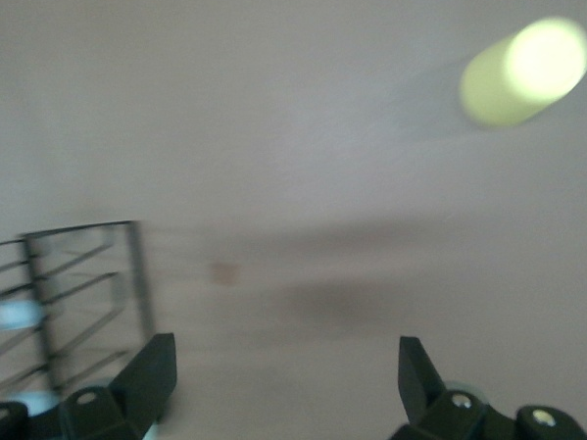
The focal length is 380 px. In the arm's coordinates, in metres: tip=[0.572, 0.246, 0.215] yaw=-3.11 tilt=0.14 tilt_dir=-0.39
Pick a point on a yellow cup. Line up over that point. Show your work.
Yellow cup: at (524, 71)
Where the gripper would land: (330, 252)
Gap right in the image ≈ 0.150 m
Gap up in the image ≈ 0.150 m
Image right, in the arm's axes = (cos(yaw), sin(yaw)) = (cos(-3.11), sin(-3.11)) = (-1.000, -0.032)
Image up, in the arm's axes = (-sin(yaw), cos(yaw)) = (0.032, -1.000)
Move = gap right × image right + gap up × image up = 0.150 × (-1.000, -0.032) + 0.150 × (0.032, -1.000) = (-0.145, -0.155) m
Target = tip + move = (0.572, 0.246) + (-0.145, -0.155) = (0.427, 0.091) m
Length of the move = √((-0.145)² + (-0.155)²) = 0.212 m
Lined up before the move (within 0.02 m)? 0.212 ≥ 0.02, so no
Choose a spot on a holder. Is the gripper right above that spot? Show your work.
Holder: at (83, 294)
Where the gripper would land: (330, 252)
Gap right in the image ≈ -0.274 m
Gap up in the image ≈ -0.051 m
Image right, in the arm's axes = (cos(yaw), sin(yaw)) = (cos(-3.11), sin(-3.11)) = (-1.000, -0.032)
Image up, in the arm's axes = (-sin(yaw), cos(yaw)) = (0.032, -1.000)
Move = gap right × image right + gap up × image up = -0.274 × (-1.000, -0.032) + (-0.051) × (0.032, -1.000) = (0.272, 0.060) m
Target = tip + move = (0.572, 0.246) + (0.272, 0.060) = (0.844, 0.306) m
Length of the move = √(0.272² + 0.060²) = 0.279 m
Lined up (within 0.02 m)? 0.279 ≥ 0.02, so no
